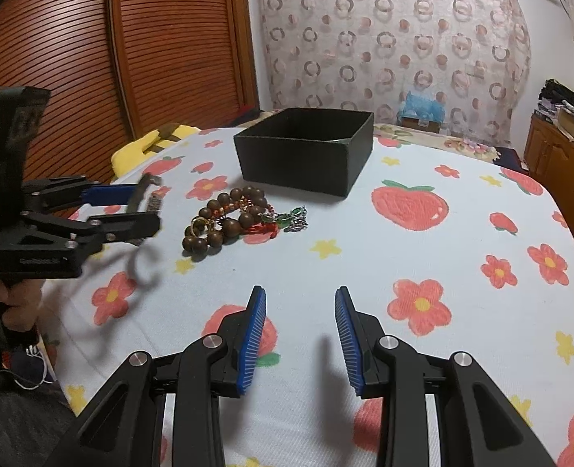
the surface at (261, 72) camera distance ... 204 cm
the surface at (397, 83) depth estimate ... 162 cm
depth at the surface at (334, 326) ... 14 cm
the surface at (323, 190) z-depth ... 25 cm
the surface at (244, 334)/the surface at (277, 97) farther from lens ... The surface at (277, 97)
the surface at (272, 235) camera range ... 21 cm
